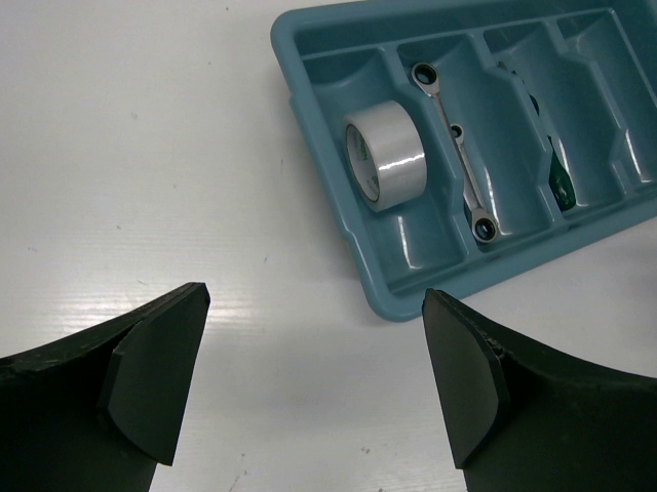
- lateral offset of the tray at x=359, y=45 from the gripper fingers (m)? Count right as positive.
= +0.035
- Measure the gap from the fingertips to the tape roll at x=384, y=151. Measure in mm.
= 235
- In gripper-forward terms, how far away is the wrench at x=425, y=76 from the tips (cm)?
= 39.9
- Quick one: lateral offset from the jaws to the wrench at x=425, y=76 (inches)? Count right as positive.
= +4.8
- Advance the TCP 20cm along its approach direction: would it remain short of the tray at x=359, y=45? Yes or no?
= yes
